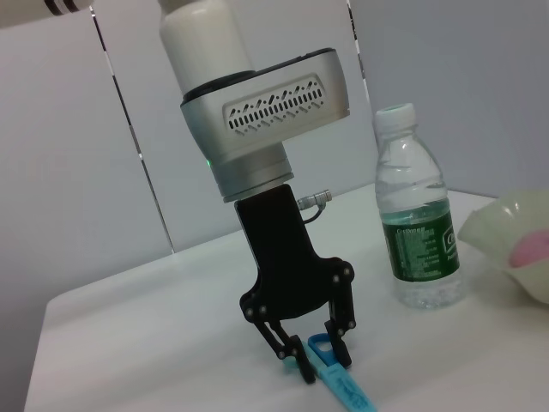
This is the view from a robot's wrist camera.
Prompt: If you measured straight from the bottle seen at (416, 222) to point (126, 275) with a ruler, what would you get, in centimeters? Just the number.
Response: 49.6

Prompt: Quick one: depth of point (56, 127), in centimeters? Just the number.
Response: 76.7

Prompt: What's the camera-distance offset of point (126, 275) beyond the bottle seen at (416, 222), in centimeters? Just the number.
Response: 34.4

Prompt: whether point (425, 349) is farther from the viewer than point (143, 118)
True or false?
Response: False

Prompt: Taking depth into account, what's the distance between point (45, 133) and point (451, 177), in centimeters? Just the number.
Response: 59.8

